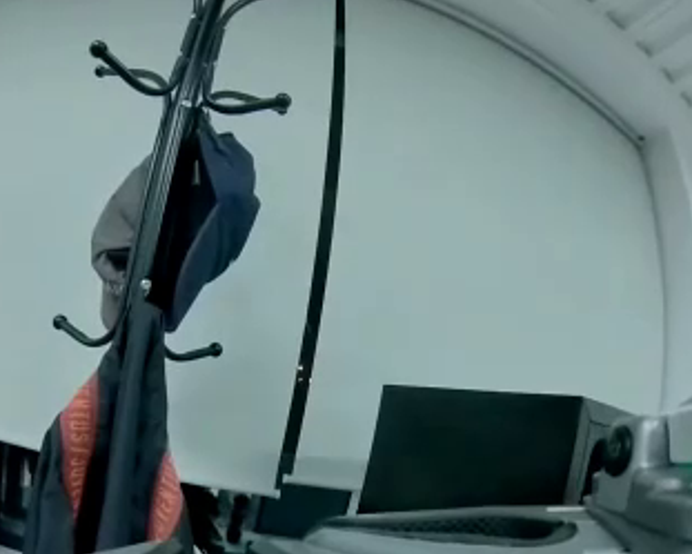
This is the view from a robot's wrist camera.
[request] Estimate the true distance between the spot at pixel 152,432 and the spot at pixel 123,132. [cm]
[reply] 88.2 cm.
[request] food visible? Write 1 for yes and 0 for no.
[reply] 0
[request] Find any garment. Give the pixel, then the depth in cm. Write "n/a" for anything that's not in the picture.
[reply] 112,461, 16.2 cm
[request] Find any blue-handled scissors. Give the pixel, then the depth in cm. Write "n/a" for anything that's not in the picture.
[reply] n/a
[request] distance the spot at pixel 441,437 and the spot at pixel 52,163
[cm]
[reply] 105.2 cm.
